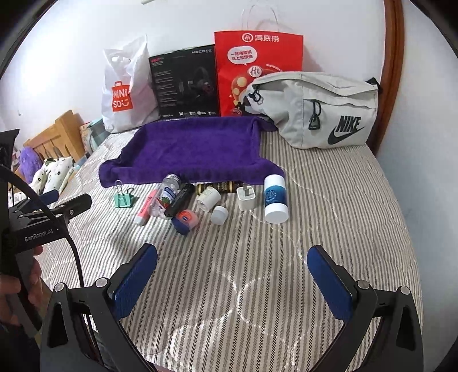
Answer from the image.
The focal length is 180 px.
further back: the blue-and-white bottle or the grey Nike pouch = The grey Nike pouch
range to the white charger plug = 27 cm
true length of the white charger plug = 4 cm
the white charger plug physical width = 3 cm
